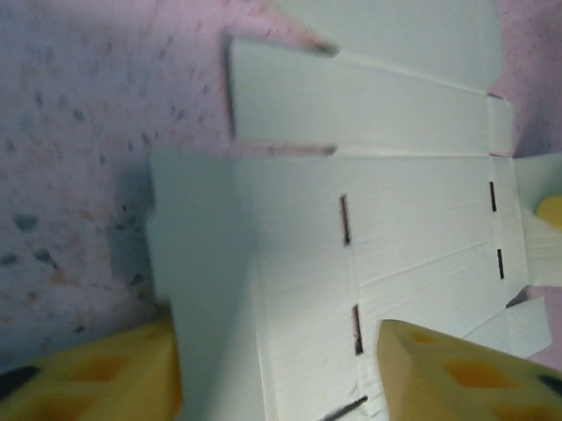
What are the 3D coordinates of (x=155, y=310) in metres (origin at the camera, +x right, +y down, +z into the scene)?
(-0.035, 0.028, 0.096)

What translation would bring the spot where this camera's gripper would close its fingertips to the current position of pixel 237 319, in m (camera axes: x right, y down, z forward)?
(-0.015, -0.001, 0.011)

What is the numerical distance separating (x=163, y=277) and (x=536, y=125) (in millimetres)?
333

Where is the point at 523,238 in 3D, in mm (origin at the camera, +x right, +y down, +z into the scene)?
(182, 21, 253)

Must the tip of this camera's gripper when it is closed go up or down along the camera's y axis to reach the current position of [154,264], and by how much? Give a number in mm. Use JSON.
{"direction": "up", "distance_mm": 20}

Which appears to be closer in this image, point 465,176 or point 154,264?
point 154,264

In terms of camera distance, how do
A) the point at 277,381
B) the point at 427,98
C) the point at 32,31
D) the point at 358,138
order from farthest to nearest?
the point at 427,98 > the point at 358,138 > the point at 277,381 > the point at 32,31

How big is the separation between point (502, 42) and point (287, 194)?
0.24 m

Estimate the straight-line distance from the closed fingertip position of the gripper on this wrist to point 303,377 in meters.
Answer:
0.04

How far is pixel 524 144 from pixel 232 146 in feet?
0.87

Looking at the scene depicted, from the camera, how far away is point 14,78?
80 mm

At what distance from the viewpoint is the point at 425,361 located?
6.6 cm

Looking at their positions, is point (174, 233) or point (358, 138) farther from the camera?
point (358, 138)

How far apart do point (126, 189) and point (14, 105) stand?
1.22 inches

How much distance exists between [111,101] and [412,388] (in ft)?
0.33

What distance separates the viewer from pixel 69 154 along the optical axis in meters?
0.09

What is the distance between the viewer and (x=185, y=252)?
91 millimetres

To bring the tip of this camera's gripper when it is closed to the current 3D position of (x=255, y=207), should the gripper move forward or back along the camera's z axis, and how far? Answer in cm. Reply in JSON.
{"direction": "forward", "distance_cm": 2.4}

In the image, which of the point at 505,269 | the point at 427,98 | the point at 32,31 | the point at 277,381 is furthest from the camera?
the point at 505,269

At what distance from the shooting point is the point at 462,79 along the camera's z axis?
0.700 ft

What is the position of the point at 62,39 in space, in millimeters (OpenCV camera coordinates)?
(-56, -44, 87)

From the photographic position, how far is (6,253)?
77 millimetres

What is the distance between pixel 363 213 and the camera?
0.15 meters

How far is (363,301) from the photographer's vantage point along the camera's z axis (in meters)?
0.14

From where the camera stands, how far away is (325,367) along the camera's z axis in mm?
128

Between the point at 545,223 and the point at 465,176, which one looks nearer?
the point at 465,176

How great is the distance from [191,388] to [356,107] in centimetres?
12.6
